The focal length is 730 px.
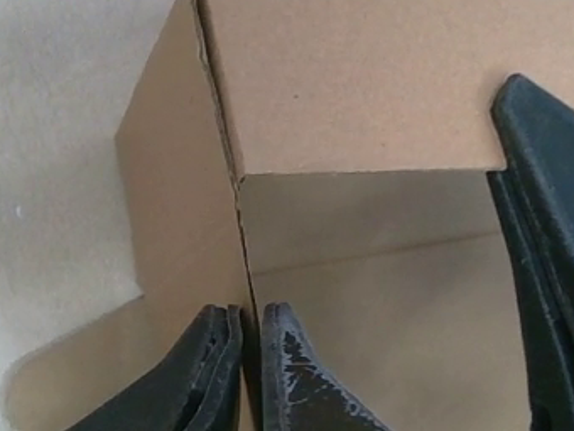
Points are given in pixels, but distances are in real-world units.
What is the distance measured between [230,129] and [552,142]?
7.9cm

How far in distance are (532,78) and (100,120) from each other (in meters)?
0.130

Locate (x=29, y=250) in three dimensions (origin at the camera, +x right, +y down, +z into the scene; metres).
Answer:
(-0.077, 0.010, 0.217)

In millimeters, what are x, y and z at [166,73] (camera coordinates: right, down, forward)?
(-28, -33, 171)

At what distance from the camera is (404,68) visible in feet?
0.537

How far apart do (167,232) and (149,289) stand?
40 mm

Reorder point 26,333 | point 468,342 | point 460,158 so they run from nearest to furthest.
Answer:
point 460,158, point 26,333, point 468,342

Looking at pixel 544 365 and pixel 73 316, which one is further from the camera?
pixel 73 316

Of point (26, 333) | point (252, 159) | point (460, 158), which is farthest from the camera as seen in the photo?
point (26, 333)

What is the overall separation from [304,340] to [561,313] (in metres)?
0.078

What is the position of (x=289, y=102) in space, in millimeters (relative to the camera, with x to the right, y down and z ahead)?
(0, -23, 148)

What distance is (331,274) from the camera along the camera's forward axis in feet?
0.882

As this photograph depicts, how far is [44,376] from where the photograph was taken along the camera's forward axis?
21.9cm

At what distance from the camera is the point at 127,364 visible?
23.3cm

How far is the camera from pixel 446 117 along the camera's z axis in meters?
0.164

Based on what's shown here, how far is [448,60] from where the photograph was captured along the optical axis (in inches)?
6.71

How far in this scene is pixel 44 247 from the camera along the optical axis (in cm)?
21.9

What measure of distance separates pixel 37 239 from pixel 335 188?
0.109 meters

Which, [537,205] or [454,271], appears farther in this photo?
[454,271]

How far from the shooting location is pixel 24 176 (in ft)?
0.708

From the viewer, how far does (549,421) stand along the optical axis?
0.574ft

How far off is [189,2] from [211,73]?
17mm

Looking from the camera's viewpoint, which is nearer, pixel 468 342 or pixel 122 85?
pixel 122 85
